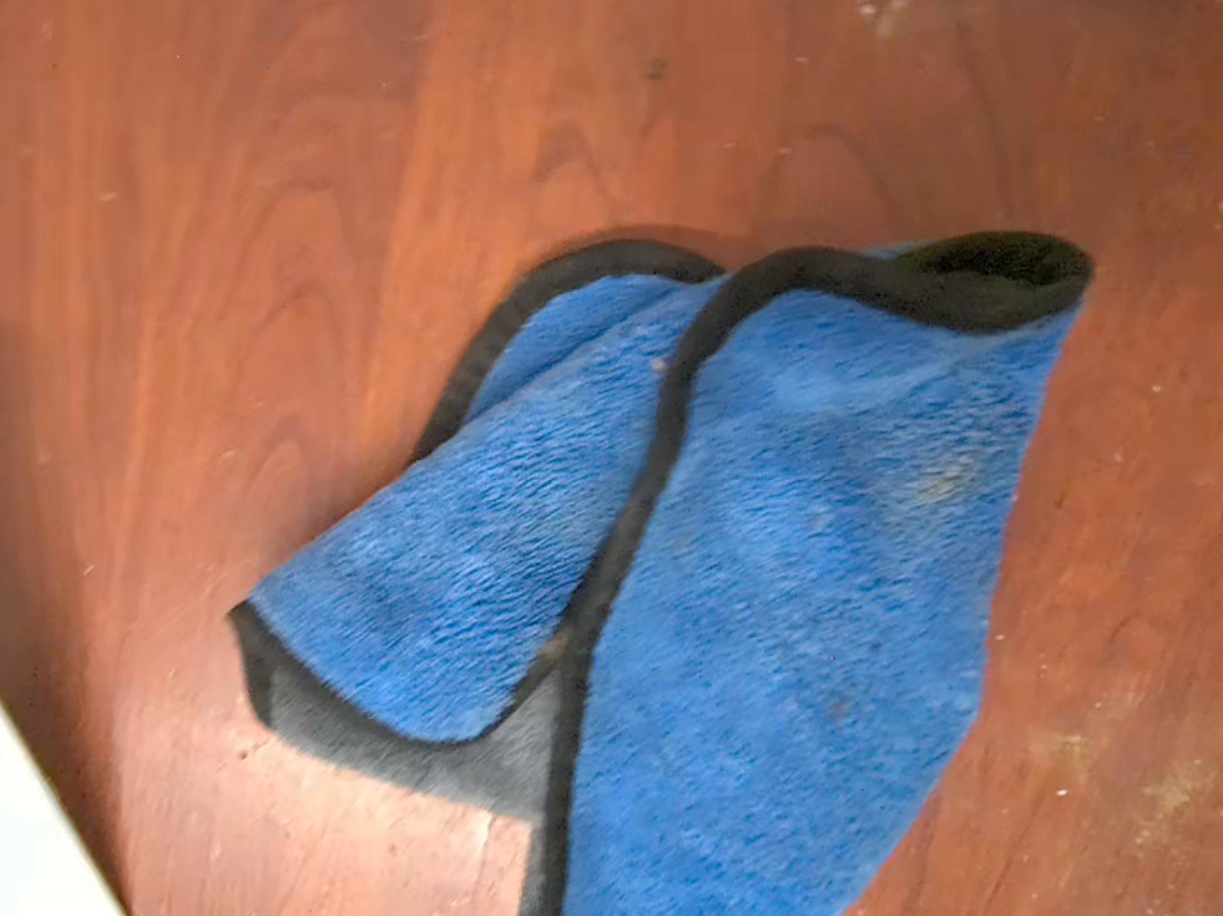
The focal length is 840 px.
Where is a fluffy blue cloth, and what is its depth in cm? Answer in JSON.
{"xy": [643, 629], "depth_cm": 18.8}
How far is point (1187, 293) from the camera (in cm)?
19.3
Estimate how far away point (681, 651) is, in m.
0.186
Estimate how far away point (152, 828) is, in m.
0.261
